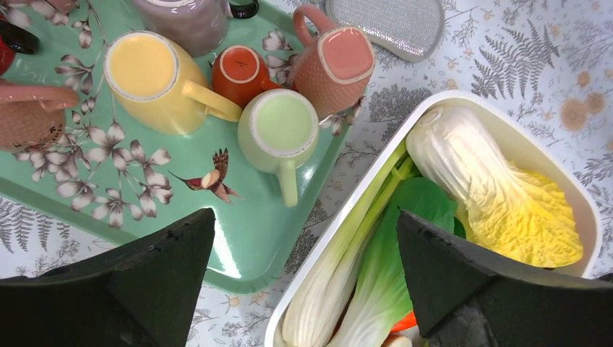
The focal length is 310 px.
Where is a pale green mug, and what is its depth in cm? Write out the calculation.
Position in the image: (280, 121)
Endpoints: (238, 131), (310, 155)
Apparent span = √((310 - 238)² + (155 - 131)²) = 76 px
True span ≈ 6.7 cm
Distance = focal length · true span / apparent span = 310 · 6.7 / 76 = 27.3 cm
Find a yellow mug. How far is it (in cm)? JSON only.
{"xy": [158, 84], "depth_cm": 24.3}
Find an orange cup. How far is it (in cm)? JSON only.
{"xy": [239, 74], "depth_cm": 30.1}
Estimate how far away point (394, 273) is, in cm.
30.3
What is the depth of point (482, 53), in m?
0.413
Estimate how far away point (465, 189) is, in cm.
31.9
